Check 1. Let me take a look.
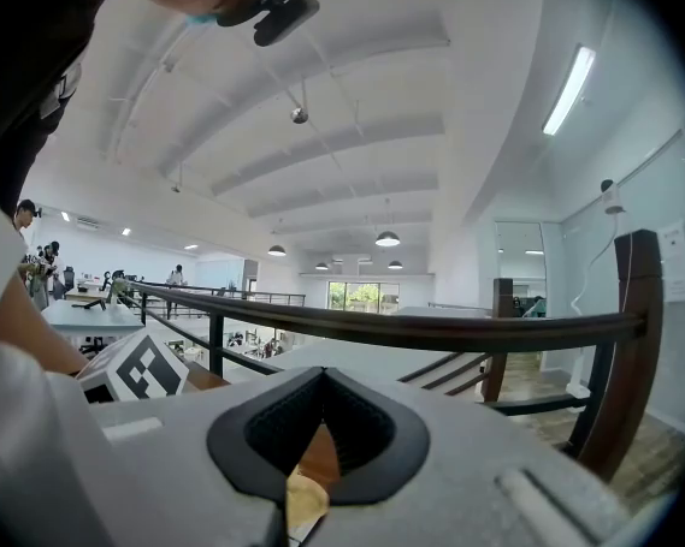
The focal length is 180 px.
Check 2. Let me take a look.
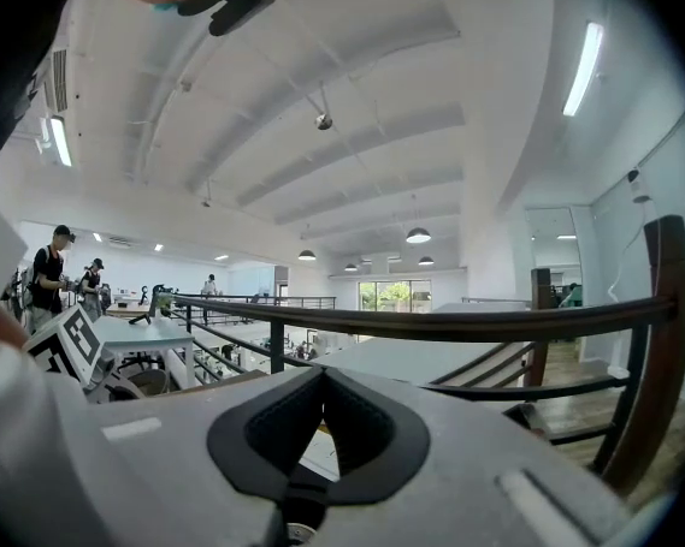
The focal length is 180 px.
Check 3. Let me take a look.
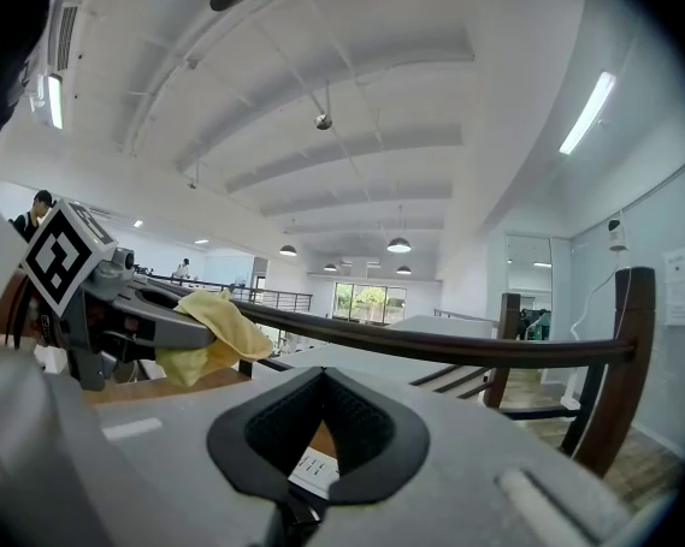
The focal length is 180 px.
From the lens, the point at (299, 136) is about 2.79 metres away.
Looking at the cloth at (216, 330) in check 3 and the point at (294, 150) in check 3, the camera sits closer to the cloth at (216, 330) in check 3.
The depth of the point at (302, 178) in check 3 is 3.95 metres.
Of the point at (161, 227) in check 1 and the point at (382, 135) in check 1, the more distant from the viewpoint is the point at (161, 227) in check 1.
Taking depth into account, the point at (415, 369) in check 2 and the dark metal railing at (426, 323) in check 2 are 1.67 metres apart.
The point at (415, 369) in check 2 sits 1.78 metres from the camera.
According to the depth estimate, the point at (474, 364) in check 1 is 1.49 metres from the camera.
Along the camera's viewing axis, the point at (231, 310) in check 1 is 0.62 metres out.
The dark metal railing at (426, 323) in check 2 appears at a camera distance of 0.48 metres.
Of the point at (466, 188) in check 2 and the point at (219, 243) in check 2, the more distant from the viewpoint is the point at (219, 243) in check 2.
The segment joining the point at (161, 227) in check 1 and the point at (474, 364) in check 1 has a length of 6.57 metres.
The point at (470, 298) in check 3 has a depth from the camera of 3.19 metres.
